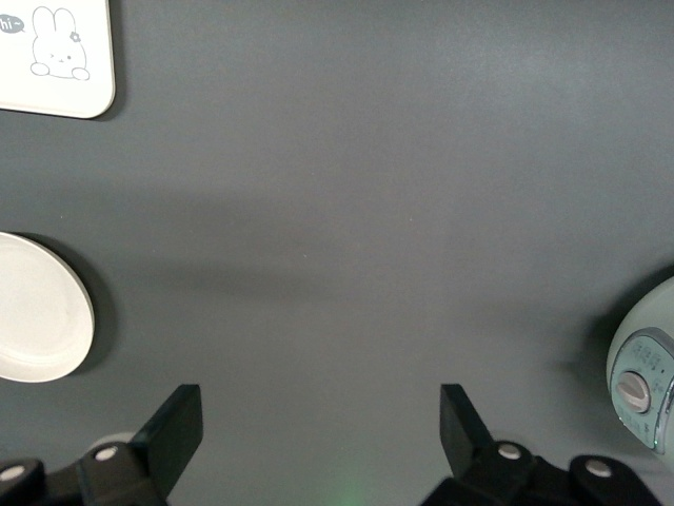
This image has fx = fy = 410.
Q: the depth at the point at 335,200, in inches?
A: In this image, the depth of the point at 335,200 is roughly 17.4 inches.
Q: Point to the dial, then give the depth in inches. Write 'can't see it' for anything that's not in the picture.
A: 645,385, 15.5 inches
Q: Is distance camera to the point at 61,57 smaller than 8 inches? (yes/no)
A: no
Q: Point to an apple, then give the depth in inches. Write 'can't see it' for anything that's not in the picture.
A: can't see it
